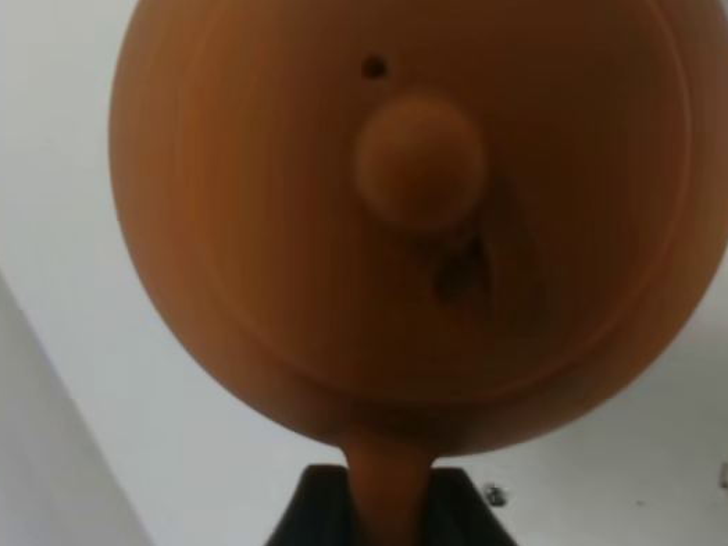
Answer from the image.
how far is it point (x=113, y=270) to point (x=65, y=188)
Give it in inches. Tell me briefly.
Point (x=113, y=270) and point (x=65, y=188) are 1.4 in apart.
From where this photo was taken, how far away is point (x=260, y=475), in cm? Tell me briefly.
The distance between the lens and point (x=260, y=475) is 31.2 cm.
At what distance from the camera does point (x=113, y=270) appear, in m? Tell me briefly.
From where the picture was taken, point (x=113, y=270) is about 0.323 m away.
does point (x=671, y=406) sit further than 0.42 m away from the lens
No.
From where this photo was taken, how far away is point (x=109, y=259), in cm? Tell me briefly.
Point (x=109, y=259) appears at a camera distance of 32.2 cm.
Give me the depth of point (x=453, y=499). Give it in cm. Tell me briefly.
From the viewpoint of this photo, point (x=453, y=499) is 10.6 cm away.
